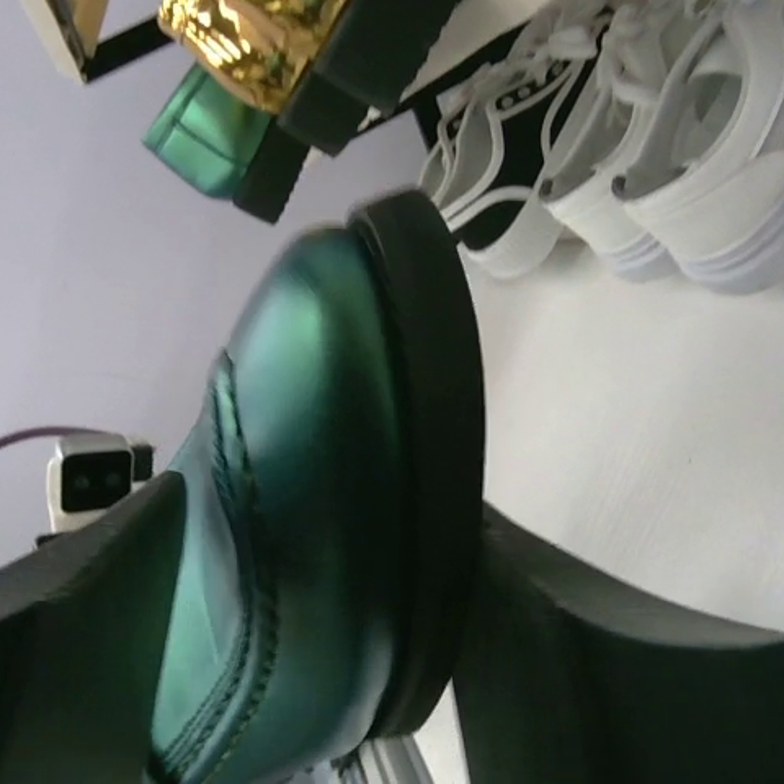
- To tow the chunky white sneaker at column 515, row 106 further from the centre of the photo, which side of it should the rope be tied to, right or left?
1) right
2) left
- 1) right
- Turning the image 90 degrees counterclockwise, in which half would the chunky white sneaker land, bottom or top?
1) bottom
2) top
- 2) top
